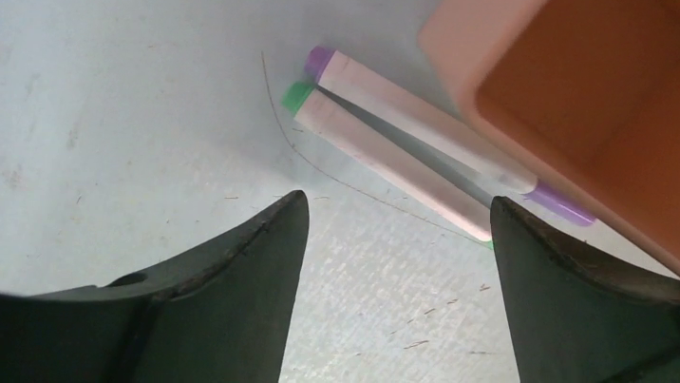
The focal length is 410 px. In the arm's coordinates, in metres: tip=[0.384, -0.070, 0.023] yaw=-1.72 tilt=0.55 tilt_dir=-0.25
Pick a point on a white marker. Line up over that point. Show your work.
White marker: pixel (319, 112)
Going straight down, the gripper lands at: (395, 192)
Offset right in the image ≈ -0.025 m
Offset up in the image ≈ 0.035 m
Image right, in the arm's axes = (cos(yaw), sin(yaw)) = (cos(-1.72), sin(-1.72)) = (-0.149, -0.989)
Image up, in the arm's axes = (-sin(yaw), cos(yaw)) = (0.989, -0.149)
Move = offset right · image right + offset up · image up = -0.025 · (-0.149, -0.989) + 0.035 · (0.989, -0.149) = (0.038, 0.020) m
Target = tip + move = (0.384, -0.070) + (0.038, 0.020) = (0.422, -0.050) m
Length of the move = √(0.038² + 0.020²) = 0.043 m
Lined up to begin with (within 0.02 m)? 0.043 ≥ 0.02, so no
